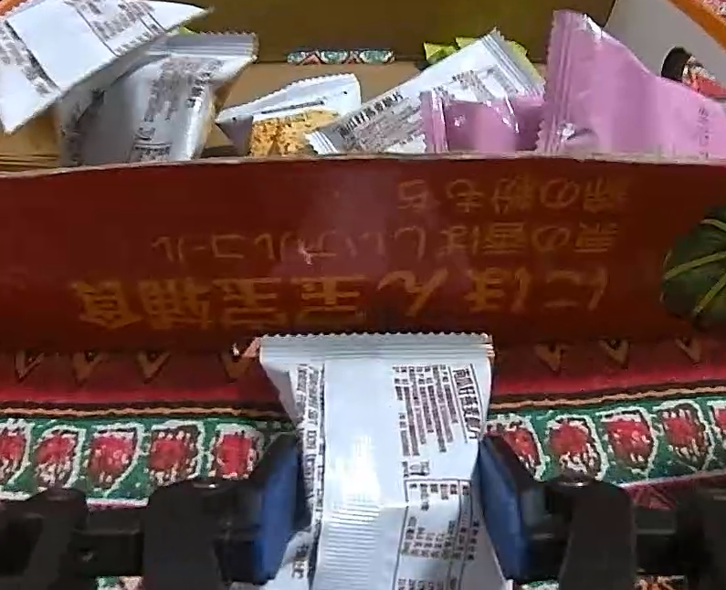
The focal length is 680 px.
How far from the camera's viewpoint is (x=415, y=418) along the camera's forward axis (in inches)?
6.20

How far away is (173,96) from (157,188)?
2.10 inches

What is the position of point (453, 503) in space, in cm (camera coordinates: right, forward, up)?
(1.9, 14.0, -4.4)

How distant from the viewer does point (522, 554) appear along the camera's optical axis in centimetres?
9.6

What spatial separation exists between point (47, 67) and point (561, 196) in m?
0.139

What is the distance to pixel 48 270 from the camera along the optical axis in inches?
6.97

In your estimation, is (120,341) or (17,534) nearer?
(17,534)

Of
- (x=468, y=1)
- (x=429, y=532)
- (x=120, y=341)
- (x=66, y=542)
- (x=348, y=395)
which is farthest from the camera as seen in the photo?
(x=468, y=1)

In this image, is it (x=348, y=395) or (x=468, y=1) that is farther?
(x=468, y=1)

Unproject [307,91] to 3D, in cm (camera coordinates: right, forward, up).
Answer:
(-2.4, 27.7, 8.5)

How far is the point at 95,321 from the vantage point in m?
0.192

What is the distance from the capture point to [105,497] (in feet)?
0.542

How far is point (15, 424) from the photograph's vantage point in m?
0.183

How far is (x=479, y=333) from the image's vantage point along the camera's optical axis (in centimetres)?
19.9

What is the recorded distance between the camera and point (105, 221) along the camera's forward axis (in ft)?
0.542

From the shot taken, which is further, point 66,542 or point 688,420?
point 688,420

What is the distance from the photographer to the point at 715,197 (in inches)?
6.44

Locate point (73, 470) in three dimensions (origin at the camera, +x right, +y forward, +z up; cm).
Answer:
(-7.9, 17.1, -4.8)

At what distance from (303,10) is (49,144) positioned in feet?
0.702

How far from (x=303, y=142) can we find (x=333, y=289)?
0.288 ft

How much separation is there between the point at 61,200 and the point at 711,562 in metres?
0.159

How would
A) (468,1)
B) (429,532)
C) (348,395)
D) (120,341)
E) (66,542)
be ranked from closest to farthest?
1. (66,542)
2. (429,532)
3. (348,395)
4. (120,341)
5. (468,1)

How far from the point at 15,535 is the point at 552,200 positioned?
0.138m
